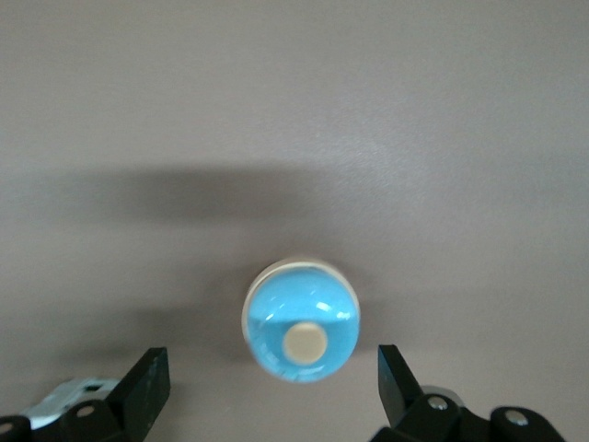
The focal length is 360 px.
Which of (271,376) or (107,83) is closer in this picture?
(107,83)

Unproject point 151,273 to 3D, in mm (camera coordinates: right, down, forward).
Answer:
(-83, 29, 202)

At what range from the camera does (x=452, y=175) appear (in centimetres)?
20.0

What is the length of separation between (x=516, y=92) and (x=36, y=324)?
11.85 inches

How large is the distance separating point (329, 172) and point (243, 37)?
8.5 centimetres

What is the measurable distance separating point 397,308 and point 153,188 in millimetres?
155

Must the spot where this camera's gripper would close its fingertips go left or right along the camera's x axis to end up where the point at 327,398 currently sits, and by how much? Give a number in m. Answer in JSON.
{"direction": "right", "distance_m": 0.029}

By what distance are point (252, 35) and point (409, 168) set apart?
0.111m

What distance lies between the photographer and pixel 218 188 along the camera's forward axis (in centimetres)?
19.7

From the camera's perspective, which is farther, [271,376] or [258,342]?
[271,376]

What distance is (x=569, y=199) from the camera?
0.203 metres

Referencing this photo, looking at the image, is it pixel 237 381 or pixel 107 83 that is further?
pixel 237 381

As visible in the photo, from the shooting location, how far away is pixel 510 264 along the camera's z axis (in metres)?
0.207

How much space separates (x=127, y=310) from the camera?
20.4cm

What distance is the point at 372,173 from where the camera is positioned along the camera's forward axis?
19.9cm

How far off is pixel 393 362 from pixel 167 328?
0.441ft

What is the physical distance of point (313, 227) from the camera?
0.202m

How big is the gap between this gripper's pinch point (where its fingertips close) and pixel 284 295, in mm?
27

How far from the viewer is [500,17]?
0.623 ft

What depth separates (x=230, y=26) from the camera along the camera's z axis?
187 millimetres

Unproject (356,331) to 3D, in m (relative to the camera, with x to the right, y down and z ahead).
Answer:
(0.032, 0.058, 0.187)

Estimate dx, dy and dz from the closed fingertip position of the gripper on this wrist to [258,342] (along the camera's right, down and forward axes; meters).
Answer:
(-0.009, 0.000, 0.015)

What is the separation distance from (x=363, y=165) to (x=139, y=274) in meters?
0.141

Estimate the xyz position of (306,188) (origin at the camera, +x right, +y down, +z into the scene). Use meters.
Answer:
(0.006, -0.019, 0.199)

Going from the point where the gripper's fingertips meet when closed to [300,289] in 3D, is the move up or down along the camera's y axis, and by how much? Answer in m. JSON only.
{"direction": "up", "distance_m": 0.027}
